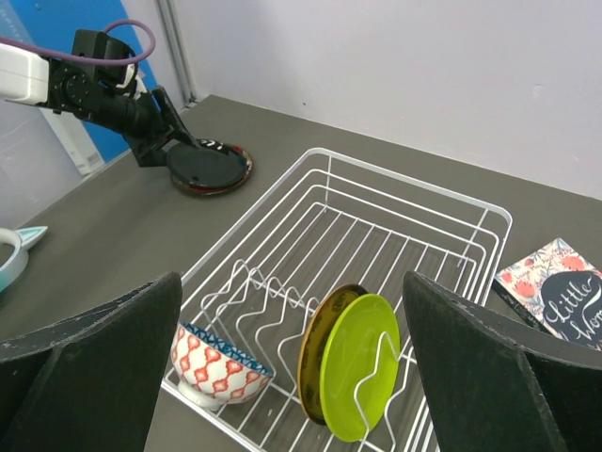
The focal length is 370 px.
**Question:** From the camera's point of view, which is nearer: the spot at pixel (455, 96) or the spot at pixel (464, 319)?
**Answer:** spot at pixel (464, 319)

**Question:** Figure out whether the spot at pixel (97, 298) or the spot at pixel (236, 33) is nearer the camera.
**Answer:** spot at pixel (97, 298)

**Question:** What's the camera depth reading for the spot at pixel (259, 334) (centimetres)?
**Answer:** 49.3

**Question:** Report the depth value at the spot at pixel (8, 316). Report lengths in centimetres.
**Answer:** 52.2

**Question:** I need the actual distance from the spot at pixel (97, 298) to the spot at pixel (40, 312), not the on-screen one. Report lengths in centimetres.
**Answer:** 7.8

